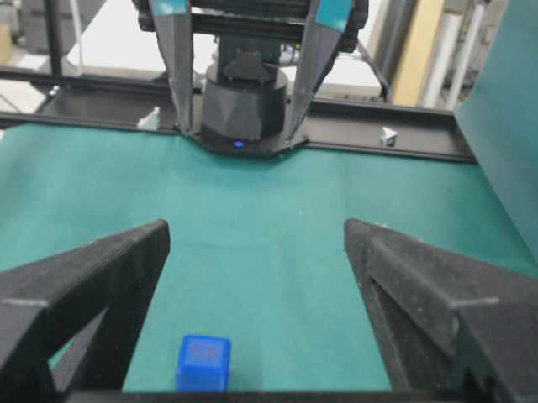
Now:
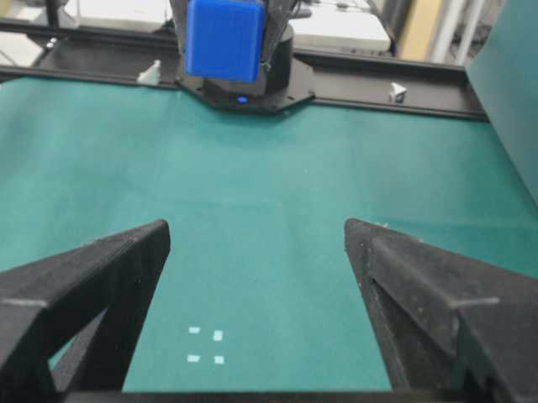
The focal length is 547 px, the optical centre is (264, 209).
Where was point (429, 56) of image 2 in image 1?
[421, 101]
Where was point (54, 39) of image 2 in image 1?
[56, 87]
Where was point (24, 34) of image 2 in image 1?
[28, 82]
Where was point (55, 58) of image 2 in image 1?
[57, 105]
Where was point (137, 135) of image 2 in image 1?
[136, 178]
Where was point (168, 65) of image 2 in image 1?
[167, 111]
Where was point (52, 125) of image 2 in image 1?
[54, 169]
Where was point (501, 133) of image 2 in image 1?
[490, 174]
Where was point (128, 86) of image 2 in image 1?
[128, 132]
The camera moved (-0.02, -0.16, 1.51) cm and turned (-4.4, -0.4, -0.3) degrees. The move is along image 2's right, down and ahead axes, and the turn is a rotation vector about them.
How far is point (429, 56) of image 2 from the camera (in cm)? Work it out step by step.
Match in image 1: (421, 101)
Lens distortion: small
Without the rotation = (421, 101) rotated by (4.4, 0.4, 0.3) degrees = (429, 57)
Parallax in y = 57 − 56 = 1 px, too small to triangulate
Estimated depth ≈ 176.8 cm
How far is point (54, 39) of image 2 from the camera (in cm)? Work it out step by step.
Match in image 1: (56, 87)
Lens distortion: small
Without the rotation = (56, 87) rotated by (4.4, 0.4, 0.3) degrees = (57, 41)
Parallax in x = 57 − 54 = 3 px, too small to triangulate
Estimated depth ≈ 80.5 cm
